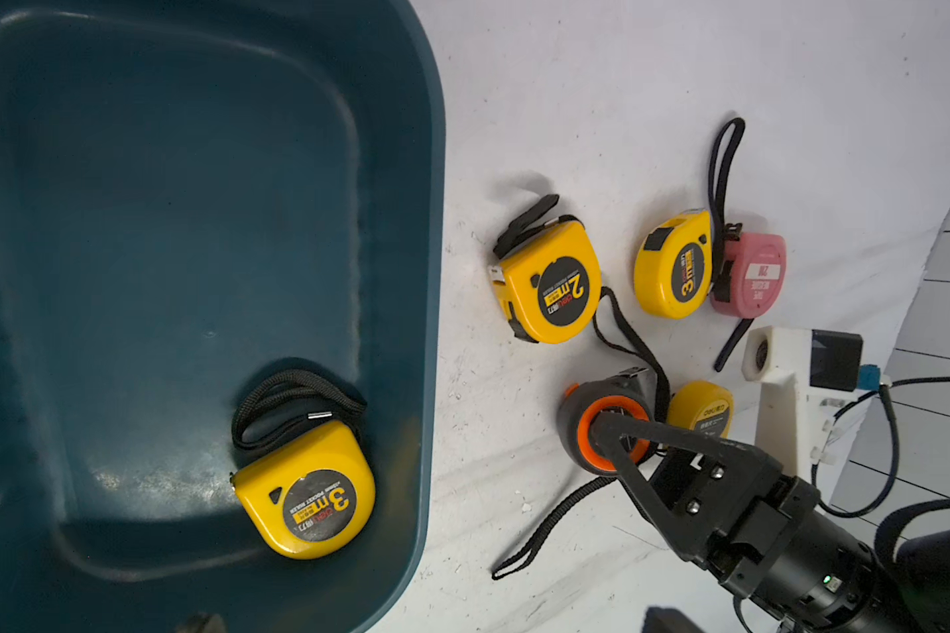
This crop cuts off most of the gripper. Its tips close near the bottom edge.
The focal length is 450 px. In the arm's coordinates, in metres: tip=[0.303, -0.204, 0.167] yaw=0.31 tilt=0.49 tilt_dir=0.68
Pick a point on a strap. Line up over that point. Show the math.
Strap: pixel (295, 384)
Where the gripper would land: (284, 404)
Error right in the picture ~ 0.006 m
Error up in the picture ~ 0.009 m
Picture right, in the arm's axes = (cos(yaw), sin(yaw)) = (cos(0.31), sin(0.31)) = (0.952, 0.305)
Picture up, in the arm's axes = (-sin(yaw), cos(yaw)) = (-0.305, 0.952)
Move = error right * picture right + error up * picture up = 0.006 * (0.952, 0.305) + 0.009 * (-0.305, 0.952) = (0.003, 0.010) m
Goal = tip + move = (0.303, -0.204) + (0.003, 0.010) = (0.306, -0.194) m
Distance to move = sqrt(0.003**2 + 0.010**2) = 0.010 m
Lined up to begin with (within 0.02 m)? 0.010 < 0.02, so yes
